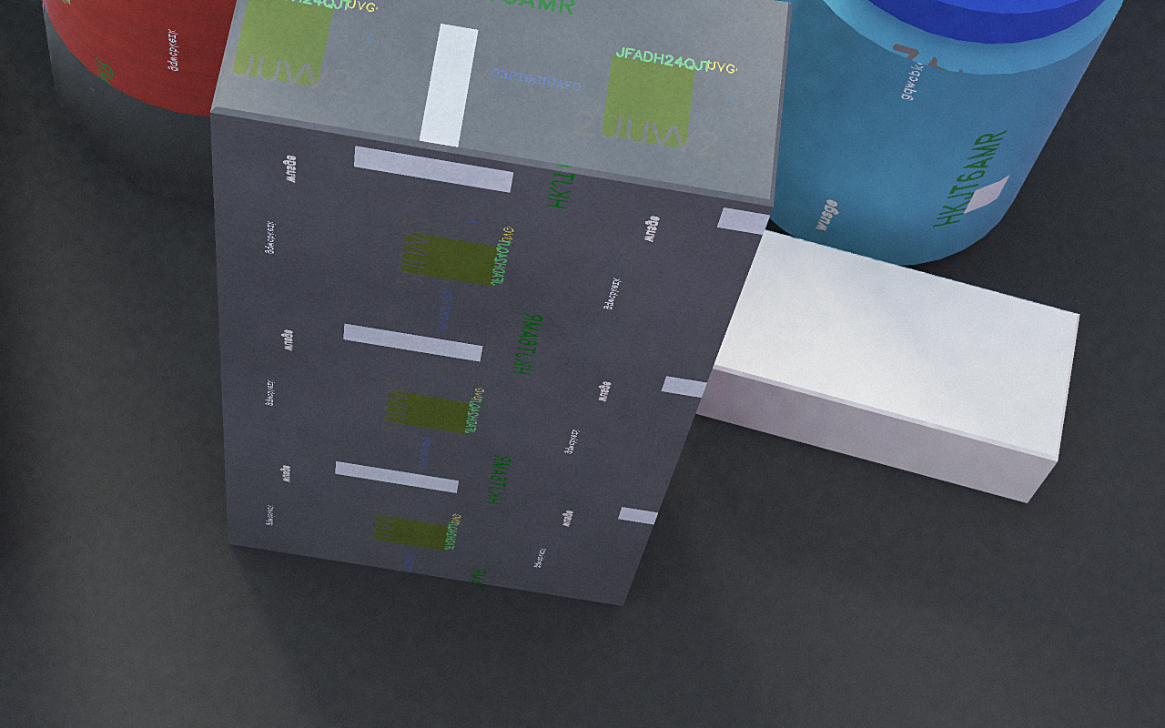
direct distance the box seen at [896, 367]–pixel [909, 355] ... 0.5 centimetres.
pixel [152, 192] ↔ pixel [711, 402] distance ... 14.8 centimetres.
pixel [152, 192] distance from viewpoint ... 56.1 centimetres.
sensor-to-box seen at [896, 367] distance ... 53.4 centimetres.
